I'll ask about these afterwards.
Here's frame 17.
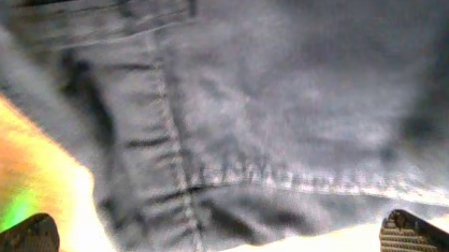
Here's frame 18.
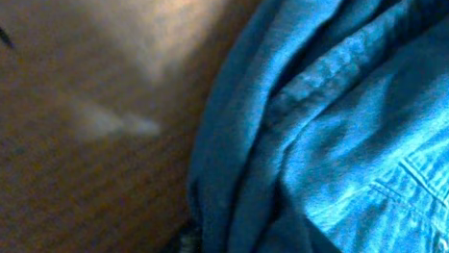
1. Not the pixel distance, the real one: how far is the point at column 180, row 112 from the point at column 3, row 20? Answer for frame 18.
Roughly 0.043 meters.
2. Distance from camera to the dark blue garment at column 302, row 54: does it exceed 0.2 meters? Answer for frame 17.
No.
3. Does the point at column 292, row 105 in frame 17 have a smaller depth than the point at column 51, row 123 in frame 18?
No.
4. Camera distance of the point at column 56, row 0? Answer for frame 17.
Roughly 0.086 meters.
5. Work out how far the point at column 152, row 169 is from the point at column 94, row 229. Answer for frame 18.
Roughly 0.020 meters.
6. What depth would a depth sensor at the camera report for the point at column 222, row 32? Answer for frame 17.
Roughly 0.091 meters.
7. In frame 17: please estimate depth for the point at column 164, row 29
Roughly 0.090 meters.
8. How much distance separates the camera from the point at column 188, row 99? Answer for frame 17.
Roughly 0.104 meters.
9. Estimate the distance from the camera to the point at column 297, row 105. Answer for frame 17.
Roughly 0.104 meters.
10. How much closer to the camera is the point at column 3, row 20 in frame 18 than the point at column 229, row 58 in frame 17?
0.031 meters.
